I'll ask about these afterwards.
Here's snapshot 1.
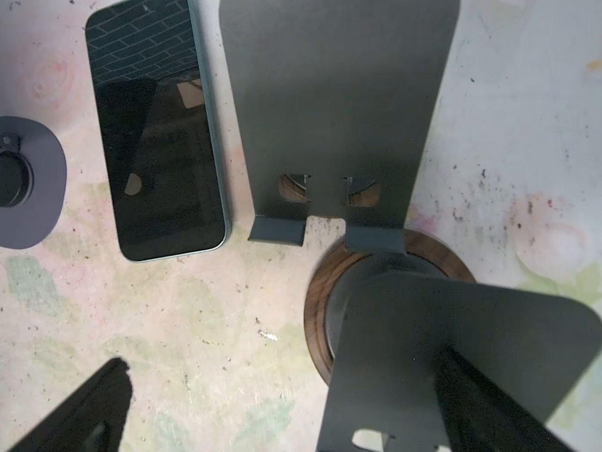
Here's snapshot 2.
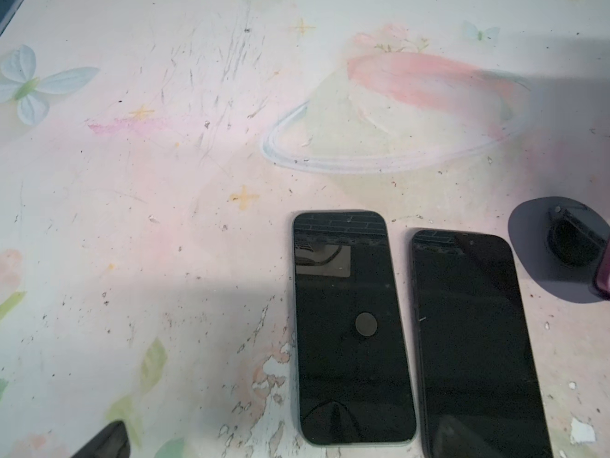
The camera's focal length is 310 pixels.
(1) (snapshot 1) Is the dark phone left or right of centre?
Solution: Left.
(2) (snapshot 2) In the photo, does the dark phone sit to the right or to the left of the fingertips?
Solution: Right.
